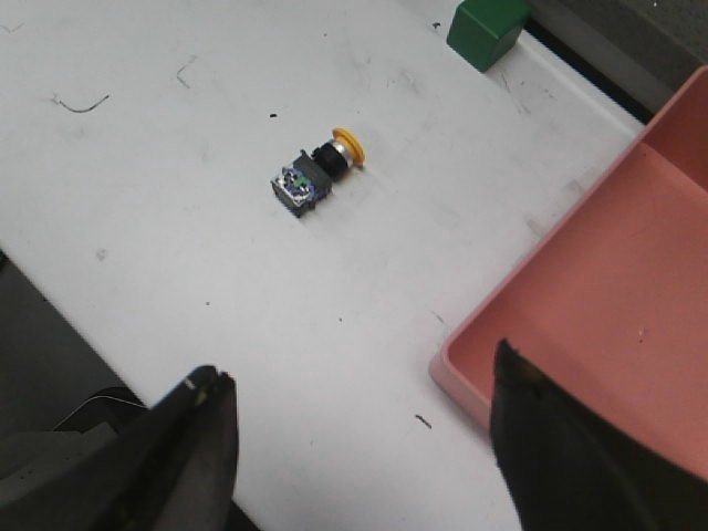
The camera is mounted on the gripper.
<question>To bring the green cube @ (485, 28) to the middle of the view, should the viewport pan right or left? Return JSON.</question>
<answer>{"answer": "right"}</answer>
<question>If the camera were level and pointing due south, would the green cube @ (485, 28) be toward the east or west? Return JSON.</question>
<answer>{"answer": "west"}</answer>
